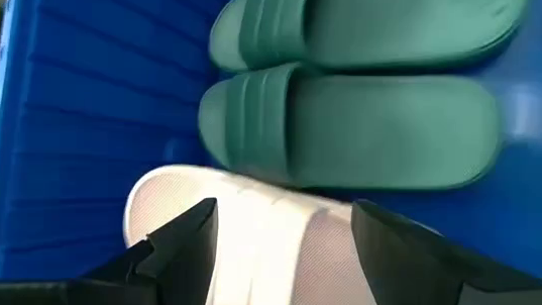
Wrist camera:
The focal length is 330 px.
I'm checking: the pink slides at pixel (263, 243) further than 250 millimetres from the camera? no
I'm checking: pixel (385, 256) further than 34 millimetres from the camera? yes
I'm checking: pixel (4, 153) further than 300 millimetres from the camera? no
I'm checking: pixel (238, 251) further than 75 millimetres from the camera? yes
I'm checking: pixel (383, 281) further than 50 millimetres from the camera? yes
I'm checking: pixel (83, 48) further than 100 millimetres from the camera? yes
